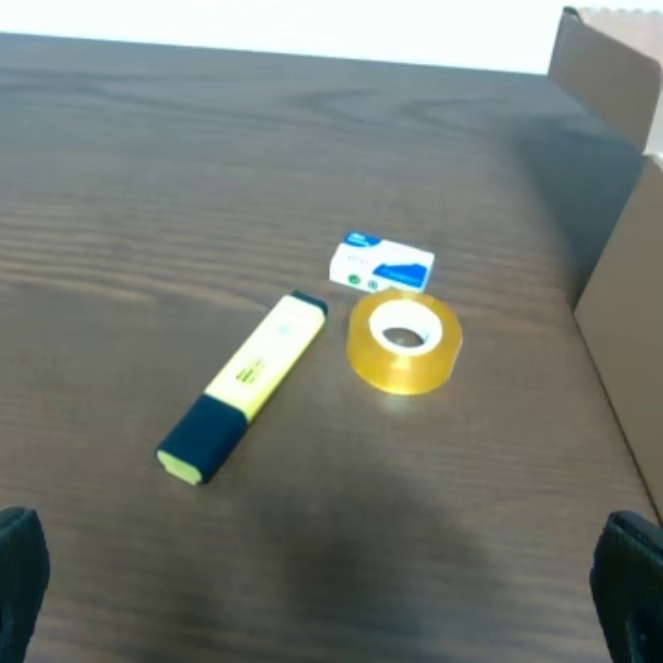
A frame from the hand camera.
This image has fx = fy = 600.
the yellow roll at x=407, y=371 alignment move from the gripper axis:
4.4 centimeters right; 6.8 centimeters down
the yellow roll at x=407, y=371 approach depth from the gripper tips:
17.4 centimeters
